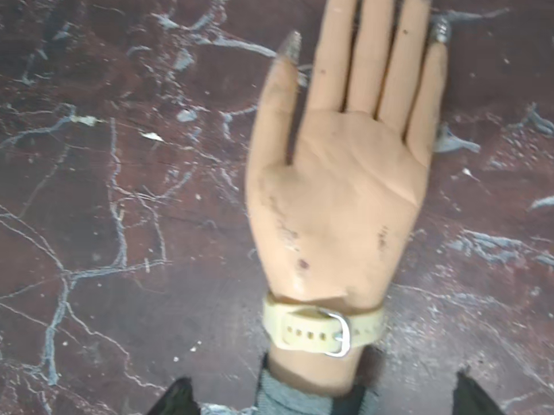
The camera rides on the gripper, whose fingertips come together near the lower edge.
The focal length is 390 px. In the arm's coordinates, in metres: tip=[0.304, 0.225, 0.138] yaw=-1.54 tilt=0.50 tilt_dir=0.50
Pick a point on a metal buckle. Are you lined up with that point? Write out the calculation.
Metal buckle: at (343, 339)
Where the gripper would land: (367, 290)
Offset right in the image: about -0.010 m
Offset up in the image: about -0.019 m
Image right, in the arm's axes = (cos(yaw), sin(yaw)) = (cos(-1.54), sin(-1.54)) = (0.031, -1.000)
Image up, in the arm's axes = (-sin(yaw), cos(yaw)) = (1.000, 0.031)
Move = offset right * image right + offset up * image up = -0.010 * (0.031, -1.000) + (-0.019) * (1.000, 0.031) = (-0.019, 0.009) m
New position = tip + move = (0.304, 0.225) + (-0.019, 0.009) = (0.285, 0.234) m
Distance to move = sqrt((-0.019)^2 + 0.009^2) = 0.021 m
Lined up (within 0.02 m)? 0.021 >= 0.02, so no
